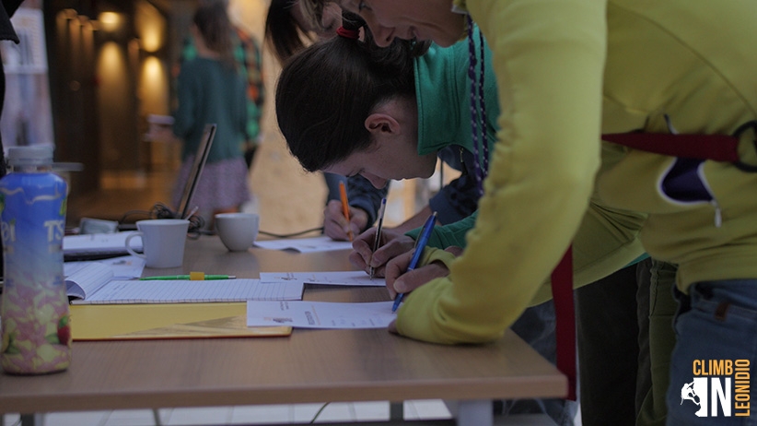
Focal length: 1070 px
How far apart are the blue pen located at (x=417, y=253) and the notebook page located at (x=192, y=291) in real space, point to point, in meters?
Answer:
0.320 m
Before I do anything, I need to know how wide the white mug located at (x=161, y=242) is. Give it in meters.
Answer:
0.078 m
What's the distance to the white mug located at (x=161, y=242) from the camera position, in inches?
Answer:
68.0 in
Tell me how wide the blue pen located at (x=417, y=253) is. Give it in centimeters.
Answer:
1.0 cm
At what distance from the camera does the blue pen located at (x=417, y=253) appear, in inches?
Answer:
55.0 in
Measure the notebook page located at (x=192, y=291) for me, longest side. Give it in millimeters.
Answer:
314 mm
